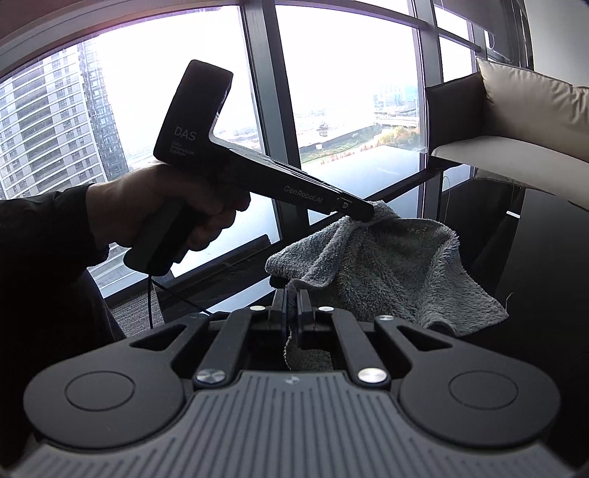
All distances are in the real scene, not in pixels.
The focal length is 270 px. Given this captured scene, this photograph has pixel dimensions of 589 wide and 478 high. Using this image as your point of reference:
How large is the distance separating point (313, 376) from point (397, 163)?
83.76 inches

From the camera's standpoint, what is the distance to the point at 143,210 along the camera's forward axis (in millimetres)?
204

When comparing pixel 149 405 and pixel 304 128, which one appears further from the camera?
pixel 304 128

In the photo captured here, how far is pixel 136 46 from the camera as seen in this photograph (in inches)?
30.82

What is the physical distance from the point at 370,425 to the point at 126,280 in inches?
54.38

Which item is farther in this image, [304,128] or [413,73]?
[413,73]

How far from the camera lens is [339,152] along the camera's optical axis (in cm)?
157.3

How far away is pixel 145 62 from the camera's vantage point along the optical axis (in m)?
0.84

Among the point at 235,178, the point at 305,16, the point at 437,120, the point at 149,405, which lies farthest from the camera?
the point at 305,16

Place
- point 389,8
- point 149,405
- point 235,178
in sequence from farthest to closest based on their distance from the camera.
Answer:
point 389,8 > point 235,178 > point 149,405

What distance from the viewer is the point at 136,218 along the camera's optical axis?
208 mm

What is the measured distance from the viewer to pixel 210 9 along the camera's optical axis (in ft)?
2.87

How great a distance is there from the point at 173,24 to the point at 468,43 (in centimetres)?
312.6

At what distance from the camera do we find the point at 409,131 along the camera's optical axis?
6.482ft

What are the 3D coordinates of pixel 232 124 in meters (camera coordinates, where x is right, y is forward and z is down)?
(-0.292, 1.177, -0.509)

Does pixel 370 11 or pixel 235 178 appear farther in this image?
pixel 370 11

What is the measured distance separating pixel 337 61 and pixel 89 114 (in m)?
1.32

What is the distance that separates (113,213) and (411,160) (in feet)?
7.15

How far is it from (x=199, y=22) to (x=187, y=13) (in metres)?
0.08

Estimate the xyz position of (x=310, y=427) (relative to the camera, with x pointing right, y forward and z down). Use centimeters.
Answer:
(0.3, 4.2, 3.6)

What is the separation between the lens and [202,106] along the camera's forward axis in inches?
6.39

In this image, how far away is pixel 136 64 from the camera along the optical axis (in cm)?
82.0

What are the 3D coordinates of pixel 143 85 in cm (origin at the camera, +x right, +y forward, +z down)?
(-63.0, 87.9, -61.9)
